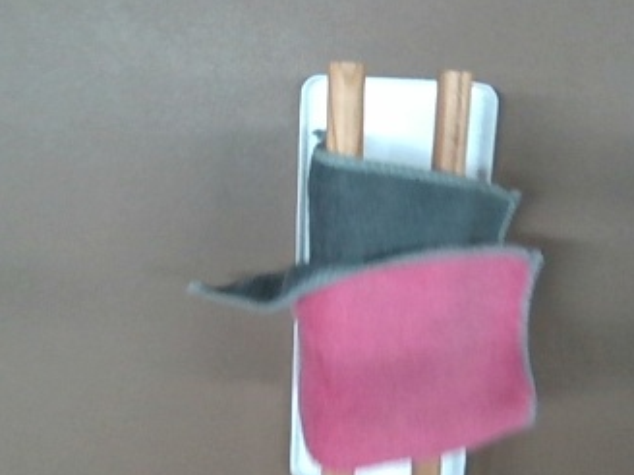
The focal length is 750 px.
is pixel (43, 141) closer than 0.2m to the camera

No.

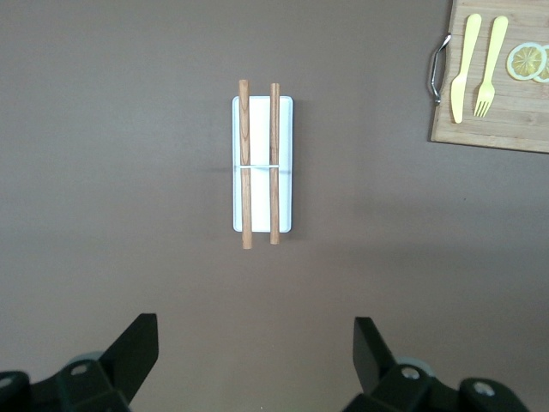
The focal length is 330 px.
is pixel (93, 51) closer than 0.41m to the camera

No.

